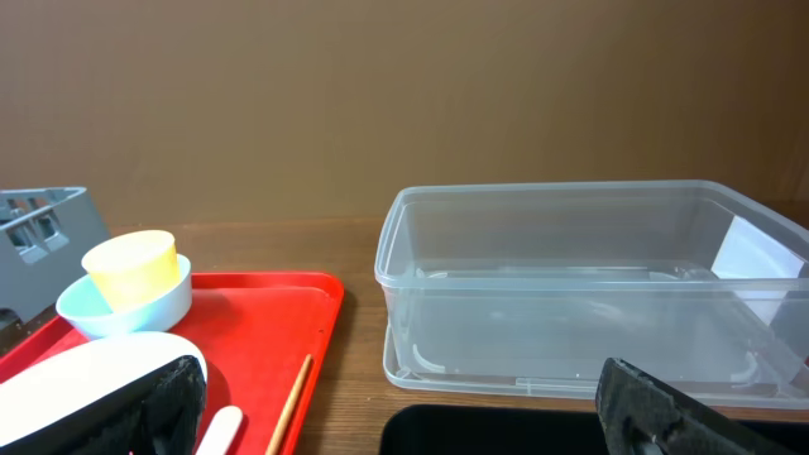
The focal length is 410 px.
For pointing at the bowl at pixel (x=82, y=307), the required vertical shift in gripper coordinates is down.
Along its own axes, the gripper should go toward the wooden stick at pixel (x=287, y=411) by 87 millimetres left and 184 millimetres down.
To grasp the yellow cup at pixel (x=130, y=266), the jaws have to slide left.
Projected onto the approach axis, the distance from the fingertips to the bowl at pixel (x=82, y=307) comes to 246 millimetres.
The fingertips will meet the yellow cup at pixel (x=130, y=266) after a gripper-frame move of 241 millimetres left, 111 millimetres down and 239 millimetres forward.
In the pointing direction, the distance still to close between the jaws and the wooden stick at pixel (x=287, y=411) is 150 millimetres.
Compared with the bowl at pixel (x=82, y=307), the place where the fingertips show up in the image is lower.
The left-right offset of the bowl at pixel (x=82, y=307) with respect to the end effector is 306 millimetres left.
